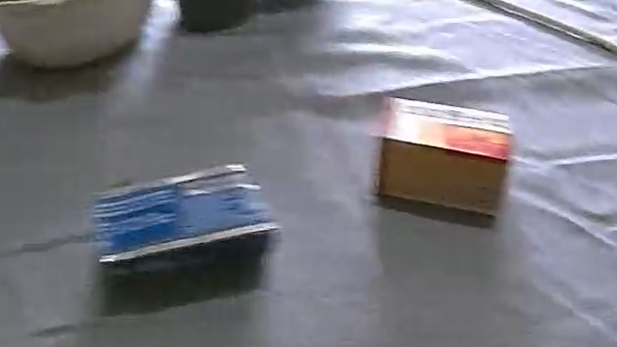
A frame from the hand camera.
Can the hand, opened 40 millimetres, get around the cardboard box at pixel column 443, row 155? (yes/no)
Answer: No.
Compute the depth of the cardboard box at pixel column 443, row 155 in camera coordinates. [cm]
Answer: Somewhere near 35.5 centimetres.
